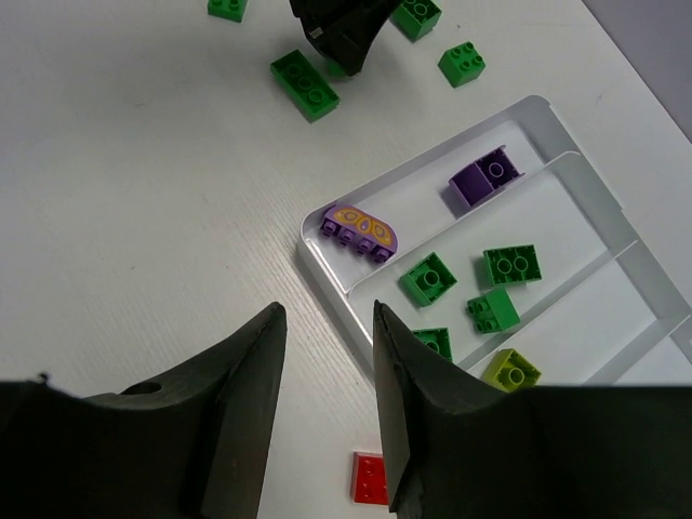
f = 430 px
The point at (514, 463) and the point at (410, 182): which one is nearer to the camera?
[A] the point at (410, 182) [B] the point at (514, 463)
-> B
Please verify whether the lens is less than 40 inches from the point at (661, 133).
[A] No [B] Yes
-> B
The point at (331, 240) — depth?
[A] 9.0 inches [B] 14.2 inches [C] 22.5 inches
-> B
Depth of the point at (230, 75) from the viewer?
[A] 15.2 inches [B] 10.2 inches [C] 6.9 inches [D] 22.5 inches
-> A
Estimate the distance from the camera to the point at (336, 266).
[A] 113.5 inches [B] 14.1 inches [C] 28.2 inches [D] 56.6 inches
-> B
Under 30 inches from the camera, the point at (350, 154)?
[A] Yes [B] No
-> A
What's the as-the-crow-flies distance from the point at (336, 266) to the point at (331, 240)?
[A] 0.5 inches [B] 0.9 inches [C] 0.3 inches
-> B
